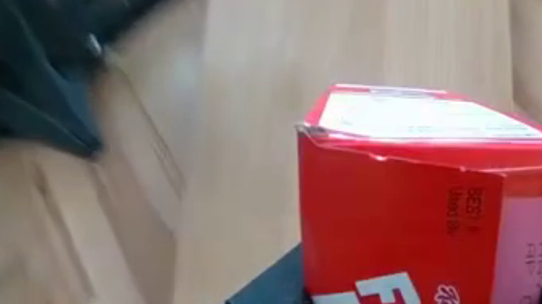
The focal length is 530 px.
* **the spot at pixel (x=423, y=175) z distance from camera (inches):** 3
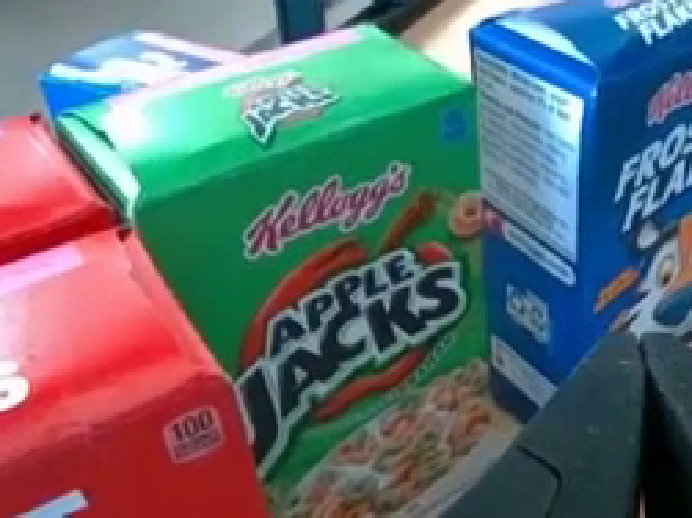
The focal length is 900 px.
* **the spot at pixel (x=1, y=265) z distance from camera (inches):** 6
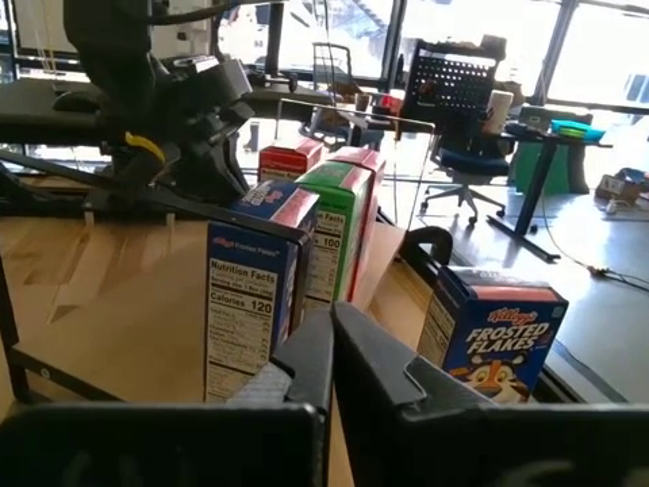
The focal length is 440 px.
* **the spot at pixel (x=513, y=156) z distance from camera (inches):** 145
